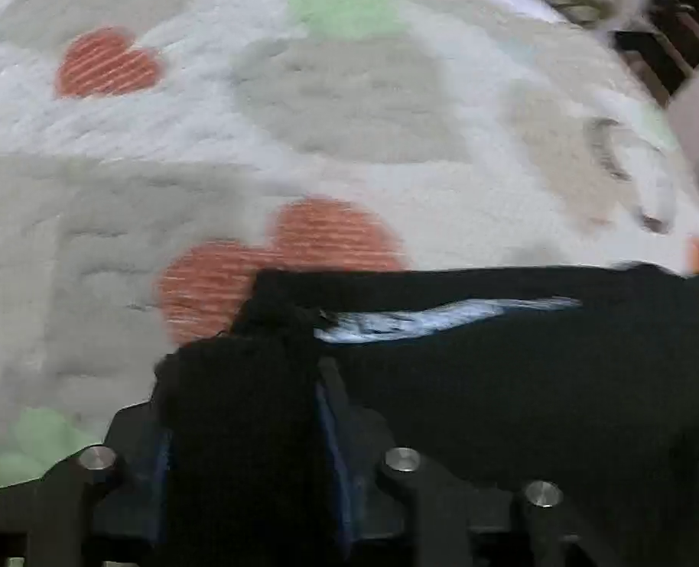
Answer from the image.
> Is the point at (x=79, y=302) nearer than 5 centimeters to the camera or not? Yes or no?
no
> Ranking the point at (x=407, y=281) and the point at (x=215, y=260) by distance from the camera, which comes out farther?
the point at (x=407, y=281)
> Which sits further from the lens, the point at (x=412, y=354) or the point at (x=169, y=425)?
the point at (x=412, y=354)
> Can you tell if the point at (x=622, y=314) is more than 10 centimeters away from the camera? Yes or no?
yes
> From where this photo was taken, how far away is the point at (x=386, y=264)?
approximately 17.6 centimeters
